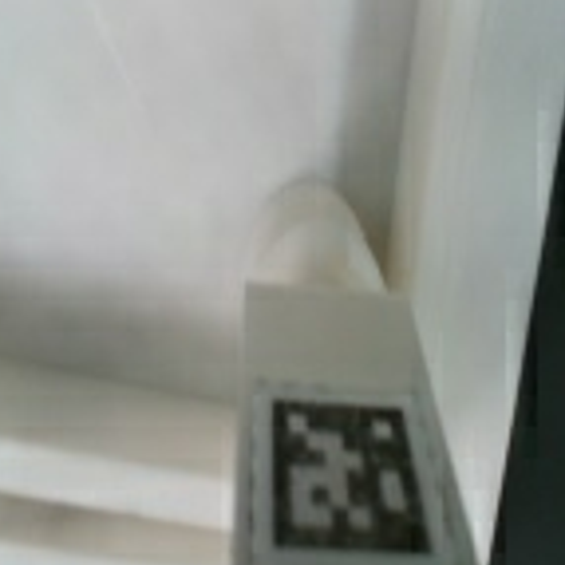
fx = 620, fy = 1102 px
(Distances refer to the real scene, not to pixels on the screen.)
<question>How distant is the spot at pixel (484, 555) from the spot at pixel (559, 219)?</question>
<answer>5.4 centimeters</answer>
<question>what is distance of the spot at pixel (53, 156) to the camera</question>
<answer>14.3 centimeters</answer>
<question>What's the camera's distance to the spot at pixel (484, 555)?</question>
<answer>14.0 centimeters</answer>
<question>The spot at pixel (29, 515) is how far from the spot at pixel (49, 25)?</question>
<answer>5.9 centimeters</answer>
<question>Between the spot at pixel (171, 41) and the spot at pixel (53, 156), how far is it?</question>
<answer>3.0 centimeters</answer>
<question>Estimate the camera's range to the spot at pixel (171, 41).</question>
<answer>14.2 centimeters</answer>
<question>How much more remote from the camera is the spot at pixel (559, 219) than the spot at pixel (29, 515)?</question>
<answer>2.5 centimeters</answer>
